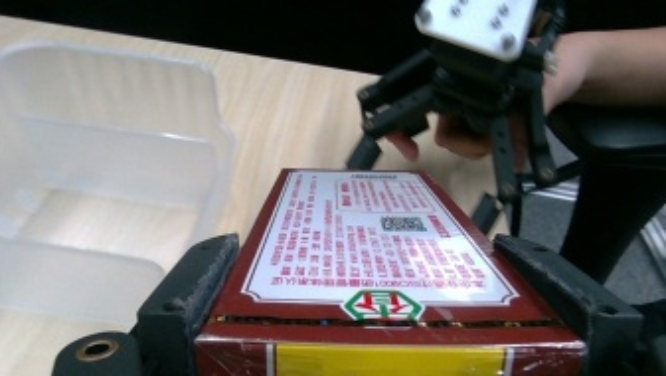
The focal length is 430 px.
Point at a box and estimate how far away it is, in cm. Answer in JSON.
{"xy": [382, 246], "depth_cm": 10.8}
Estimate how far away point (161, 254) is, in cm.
28.3
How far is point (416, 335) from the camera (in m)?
0.071
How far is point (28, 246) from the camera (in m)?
0.199
